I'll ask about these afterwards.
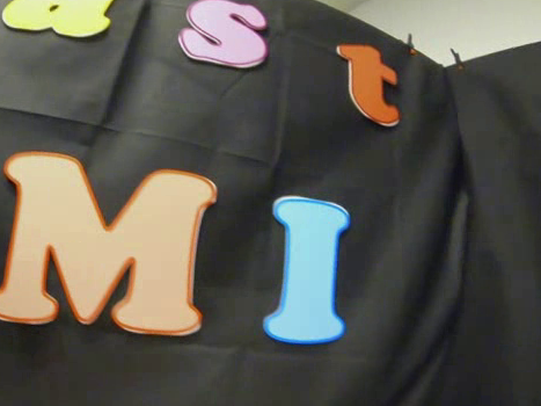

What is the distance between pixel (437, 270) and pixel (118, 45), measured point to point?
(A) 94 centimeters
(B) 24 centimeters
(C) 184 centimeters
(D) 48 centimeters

(A) 94 centimeters

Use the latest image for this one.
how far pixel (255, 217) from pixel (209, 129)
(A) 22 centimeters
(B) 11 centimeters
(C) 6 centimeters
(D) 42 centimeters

(A) 22 centimeters

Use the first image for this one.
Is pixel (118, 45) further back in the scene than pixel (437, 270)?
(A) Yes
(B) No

(B) No

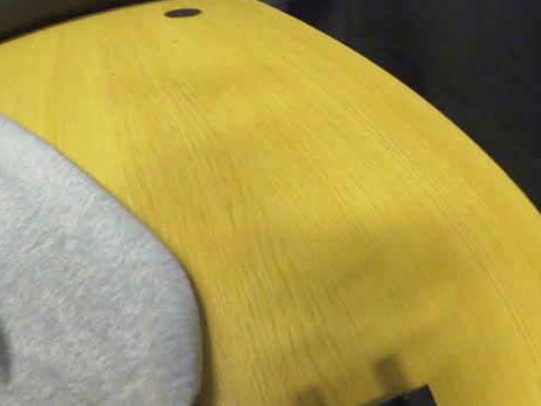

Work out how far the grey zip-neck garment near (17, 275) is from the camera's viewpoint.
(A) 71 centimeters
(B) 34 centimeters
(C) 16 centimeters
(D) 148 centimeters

(C) 16 centimeters

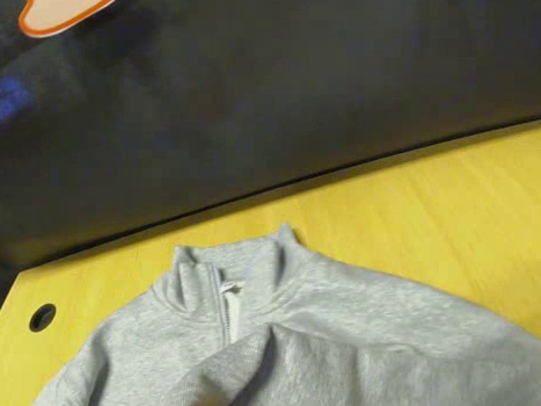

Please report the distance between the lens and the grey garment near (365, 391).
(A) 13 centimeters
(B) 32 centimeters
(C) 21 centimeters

(C) 21 centimeters

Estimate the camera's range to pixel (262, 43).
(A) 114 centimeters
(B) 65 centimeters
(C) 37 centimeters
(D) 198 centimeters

(C) 37 centimeters

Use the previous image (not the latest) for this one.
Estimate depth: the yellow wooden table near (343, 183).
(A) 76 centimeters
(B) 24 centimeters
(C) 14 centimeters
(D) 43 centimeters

(B) 24 centimeters

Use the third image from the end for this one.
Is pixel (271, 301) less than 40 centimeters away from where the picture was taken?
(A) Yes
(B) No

(B) No

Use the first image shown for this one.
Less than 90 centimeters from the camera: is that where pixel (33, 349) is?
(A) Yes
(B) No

(A) Yes

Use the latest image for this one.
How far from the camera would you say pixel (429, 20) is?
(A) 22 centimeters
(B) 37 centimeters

(B) 37 centimeters

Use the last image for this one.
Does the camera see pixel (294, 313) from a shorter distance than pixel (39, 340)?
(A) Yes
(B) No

(A) Yes

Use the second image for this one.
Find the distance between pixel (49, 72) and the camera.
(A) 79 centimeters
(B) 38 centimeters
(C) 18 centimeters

(B) 38 centimeters

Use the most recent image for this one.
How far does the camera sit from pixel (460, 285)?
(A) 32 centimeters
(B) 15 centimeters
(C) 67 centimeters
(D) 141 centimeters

(A) 32 centimeters

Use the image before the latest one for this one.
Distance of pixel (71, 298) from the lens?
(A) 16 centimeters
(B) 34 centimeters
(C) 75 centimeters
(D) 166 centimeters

(A) 16 centimeters

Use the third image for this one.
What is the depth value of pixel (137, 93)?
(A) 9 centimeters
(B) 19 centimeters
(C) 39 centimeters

(C) 39 centimeters

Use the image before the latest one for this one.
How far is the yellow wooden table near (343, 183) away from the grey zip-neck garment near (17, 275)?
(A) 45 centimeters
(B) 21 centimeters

(B) 21 centimeters

